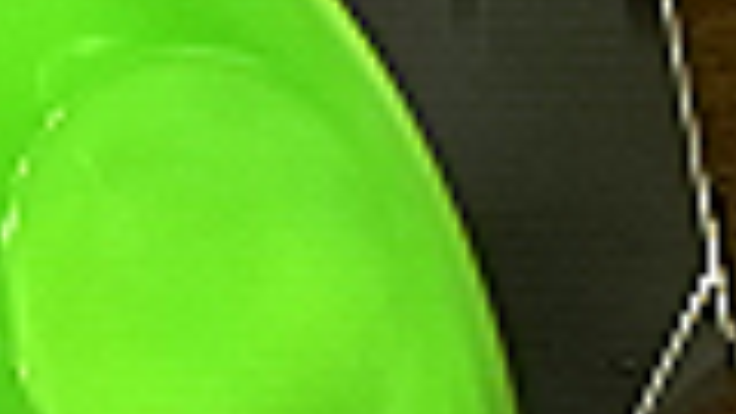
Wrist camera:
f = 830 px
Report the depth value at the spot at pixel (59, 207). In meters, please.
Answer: It's roughly 0.175 m from the lens.
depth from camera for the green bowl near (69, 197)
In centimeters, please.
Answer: It's roughly 17.4 cm from the lens.
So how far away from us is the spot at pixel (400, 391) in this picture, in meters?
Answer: About 0.153 m.
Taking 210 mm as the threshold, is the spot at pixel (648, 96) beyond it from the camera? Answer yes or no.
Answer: yes
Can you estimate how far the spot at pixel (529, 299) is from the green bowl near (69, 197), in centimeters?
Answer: 28.2 cm
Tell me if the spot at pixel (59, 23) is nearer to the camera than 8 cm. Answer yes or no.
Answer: no
